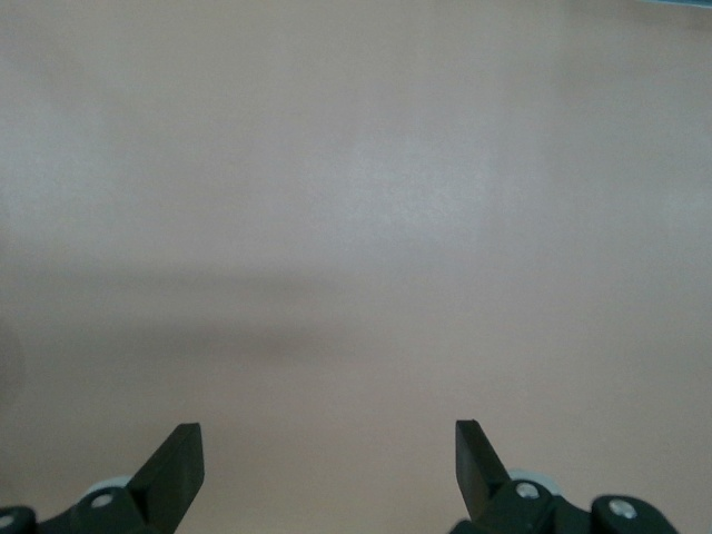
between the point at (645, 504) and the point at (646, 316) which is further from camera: the point at (646, 316)
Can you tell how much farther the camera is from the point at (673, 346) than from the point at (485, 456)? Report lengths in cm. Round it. roughly 53 cm
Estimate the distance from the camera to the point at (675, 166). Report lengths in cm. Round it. roughly 62 cm
